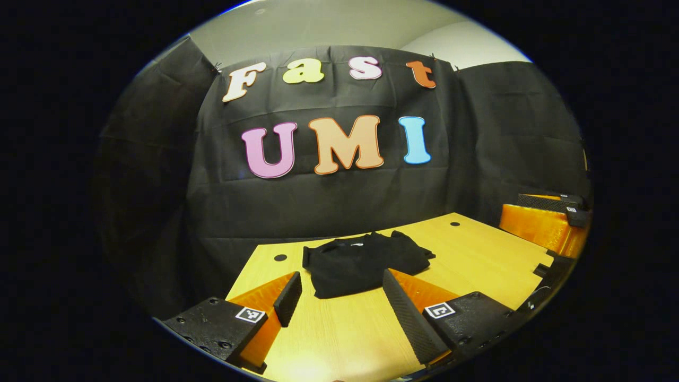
- larger camera distance the spot at pixel (x=298, y=243) or the black garment at (x=366, y=262): The spot at pixel (x=298, y=243)
- the black garment at (x=366, y=262)–the spot at pixel (x=239, y=199) distance: 0.691 m
- the spot at pixel (x=215, y=147) distance from viewpoint: 0.717 m
- depth to the spot at pixel (x=342, y=112): 0.736 m
- distance camera to the spot at pixel (x=441, y=227): 0.641 m
